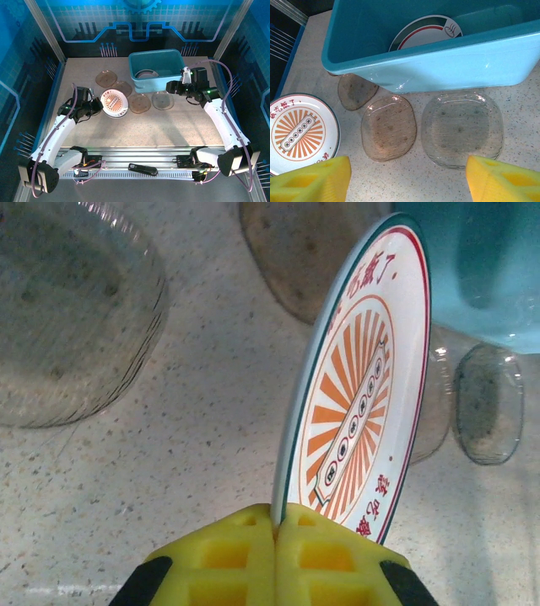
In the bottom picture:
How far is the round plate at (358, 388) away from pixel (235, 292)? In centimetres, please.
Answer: Best guess: 14.5 centimetres.
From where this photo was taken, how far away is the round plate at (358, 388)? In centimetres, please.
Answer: It's 14.7 centimetres away.
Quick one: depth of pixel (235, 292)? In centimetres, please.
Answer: It's 25.1 centimetres away.
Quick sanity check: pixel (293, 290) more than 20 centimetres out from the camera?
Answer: Yes.
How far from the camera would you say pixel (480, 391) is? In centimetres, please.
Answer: It's 40.8 centimetres away.
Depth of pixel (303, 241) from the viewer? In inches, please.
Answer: The depth is 11.0 inches.
